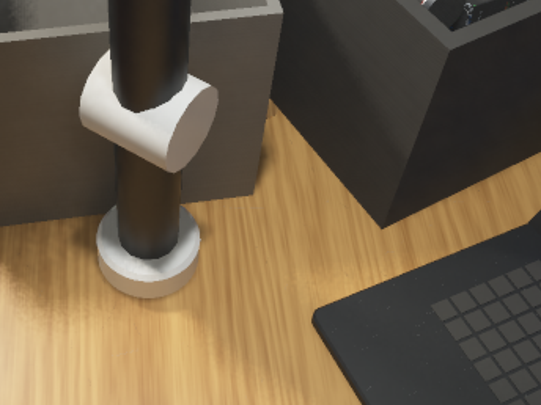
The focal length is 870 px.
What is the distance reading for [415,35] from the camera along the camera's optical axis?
644mm

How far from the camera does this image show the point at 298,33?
2.560ft

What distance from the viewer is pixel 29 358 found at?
0.68m

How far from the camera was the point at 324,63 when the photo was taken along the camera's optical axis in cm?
76.3

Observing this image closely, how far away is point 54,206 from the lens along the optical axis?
0.74 m

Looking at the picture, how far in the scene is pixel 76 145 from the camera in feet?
2.25

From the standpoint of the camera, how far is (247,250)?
2.514 feet

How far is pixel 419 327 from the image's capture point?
728 millimetres

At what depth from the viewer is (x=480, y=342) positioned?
727 millimetres

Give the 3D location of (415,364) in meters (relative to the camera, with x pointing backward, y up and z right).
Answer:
(-0.708, -0.127, 0.112)
